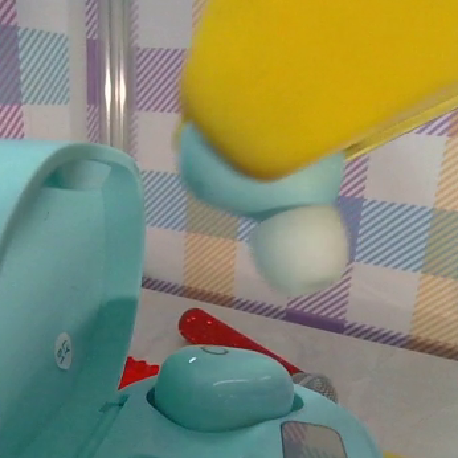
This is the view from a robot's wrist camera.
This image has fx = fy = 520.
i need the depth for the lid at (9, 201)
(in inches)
2.0 inches
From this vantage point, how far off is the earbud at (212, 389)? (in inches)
3.1 inches
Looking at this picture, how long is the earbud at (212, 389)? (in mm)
22 millimeters
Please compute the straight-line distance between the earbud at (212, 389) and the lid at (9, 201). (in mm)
42 millimeters
